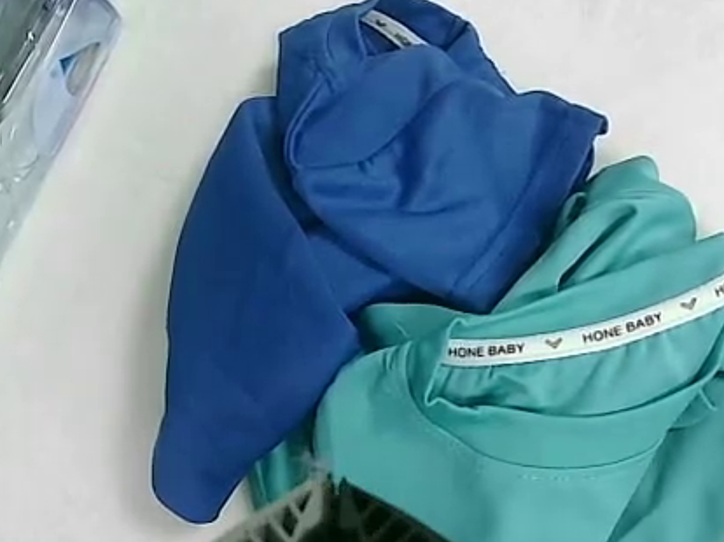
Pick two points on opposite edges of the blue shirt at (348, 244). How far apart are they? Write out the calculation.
Physical size ≈ 24.3 cm
Edges: (183, 518), (476, 35)
Size in pixels = √((476 − 183)² + (518 − 35)²) = 565 px
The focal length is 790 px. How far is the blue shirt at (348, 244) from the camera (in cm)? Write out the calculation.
Distance from the camera = focal length × physical size / size in pixels = 790 × 24.3 / 565 = 34.0 cm
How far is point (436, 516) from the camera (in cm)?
28.9
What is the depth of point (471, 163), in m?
0.33
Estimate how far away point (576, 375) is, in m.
0.28
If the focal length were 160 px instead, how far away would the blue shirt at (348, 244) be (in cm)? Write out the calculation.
Distance from the camera = focal length × physical size / size in pixels = 160 × 24.3 / 565 = 6.9 cm
